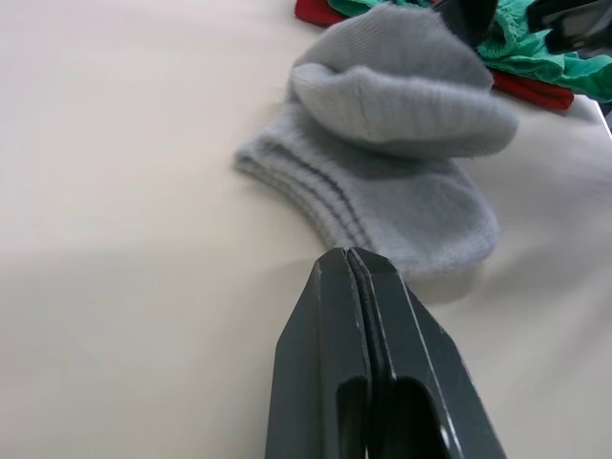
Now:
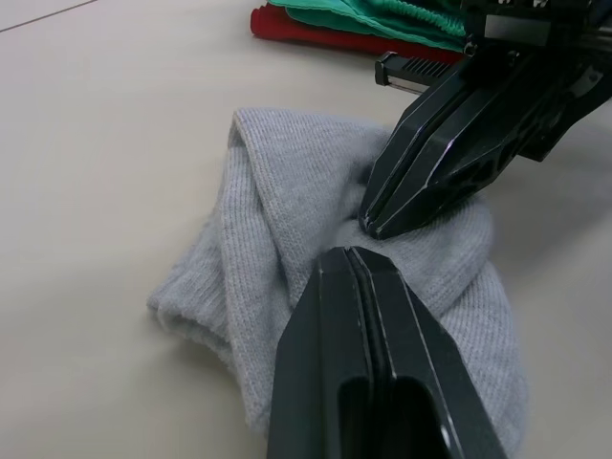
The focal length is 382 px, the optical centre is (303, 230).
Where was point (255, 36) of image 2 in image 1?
[297, 17]
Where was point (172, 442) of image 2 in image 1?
[266, 240]
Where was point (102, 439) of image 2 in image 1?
[213, 234]
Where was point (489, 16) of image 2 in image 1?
moved
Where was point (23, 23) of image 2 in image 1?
out of view
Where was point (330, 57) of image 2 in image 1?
hidden
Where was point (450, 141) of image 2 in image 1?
moved
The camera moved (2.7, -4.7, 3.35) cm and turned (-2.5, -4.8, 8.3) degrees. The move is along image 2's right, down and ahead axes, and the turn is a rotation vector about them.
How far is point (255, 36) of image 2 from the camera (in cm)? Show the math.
Match in image 1: (297, 17)
Lens distortion: small
Without the rotation = (297, 17) rotated by (2.5, 4.8, -8.3) degrees = (296, -4)
Parallax in x = 296 − 255 = 41 px
Pixels from centre = 296 − 303 = -7 px
Depth = (focal length × move right − pixels from centre × move ahead) / parallax = (382 × 2.7 − (-7) × 3.35) / 41 = (1031.4 − (-23.45)) / 41 = 1054.85 / 41 = 25.7 cm
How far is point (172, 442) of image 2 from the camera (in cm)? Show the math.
Match in image 1: (266, 240)
Lens distortion: small
Without the rotation = (266, 240) rotated by (2.5, 4.8, -8.3) degrees = (299, 226)
Parallax in y = 226 − 442 = -216 px
Pixels from centre = 226 − 230 = -4 px
Depth = (focal length × move down − pixels from centre × move ahead) / parallax = (382 × (-4.7) − (-4) × 3.35) / (-216) = (-1795.4 − (-13.4)) / (-216) = -1782 / (-216) = 8.2 cm
